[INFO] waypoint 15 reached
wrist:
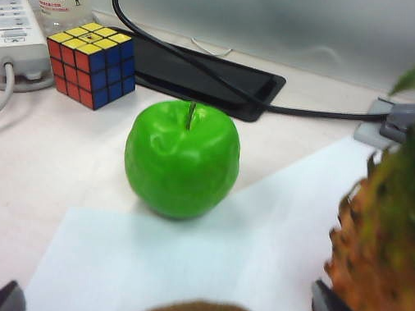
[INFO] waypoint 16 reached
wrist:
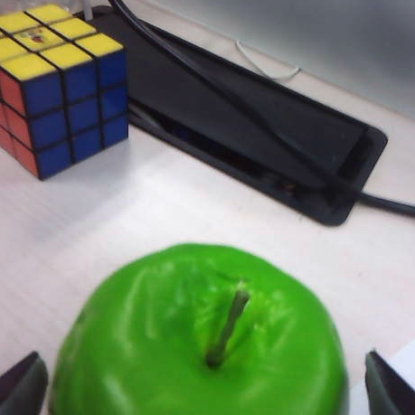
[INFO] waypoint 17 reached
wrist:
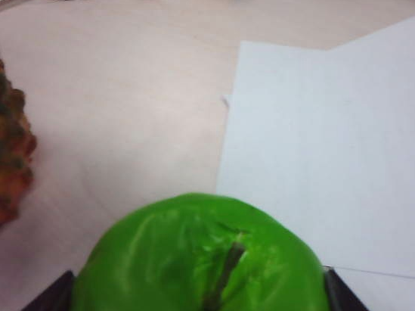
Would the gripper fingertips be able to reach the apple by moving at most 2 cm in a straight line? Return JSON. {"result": true}
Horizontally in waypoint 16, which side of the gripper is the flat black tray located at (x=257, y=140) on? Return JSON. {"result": "right"}
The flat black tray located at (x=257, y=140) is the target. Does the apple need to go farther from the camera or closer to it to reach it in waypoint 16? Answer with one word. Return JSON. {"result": "farther"}
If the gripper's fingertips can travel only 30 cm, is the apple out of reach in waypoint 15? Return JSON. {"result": false}
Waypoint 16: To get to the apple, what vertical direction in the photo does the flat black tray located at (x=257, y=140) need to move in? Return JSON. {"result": "down"}
